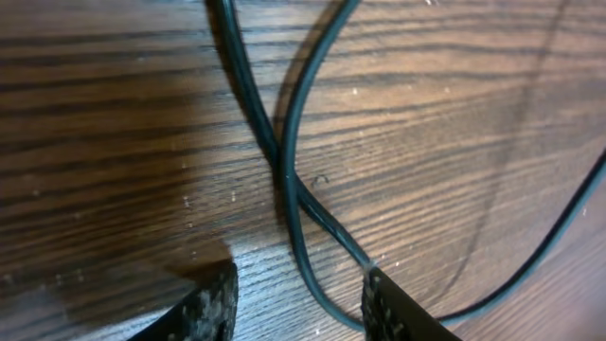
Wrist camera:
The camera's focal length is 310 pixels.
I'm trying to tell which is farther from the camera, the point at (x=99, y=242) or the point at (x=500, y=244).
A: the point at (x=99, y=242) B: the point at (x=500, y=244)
B: the point at (x=500, y=244)
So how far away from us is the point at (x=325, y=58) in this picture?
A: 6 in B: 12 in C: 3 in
C: 3 in
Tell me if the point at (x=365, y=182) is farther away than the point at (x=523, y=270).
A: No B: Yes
A: No
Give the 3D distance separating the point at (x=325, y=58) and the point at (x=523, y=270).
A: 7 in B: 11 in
A: 7 in
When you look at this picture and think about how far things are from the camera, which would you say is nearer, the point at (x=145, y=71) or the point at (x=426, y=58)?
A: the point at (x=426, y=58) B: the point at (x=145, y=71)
B: the point at (x=145, y=71)
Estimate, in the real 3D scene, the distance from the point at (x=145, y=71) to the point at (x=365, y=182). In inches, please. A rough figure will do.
3 in.
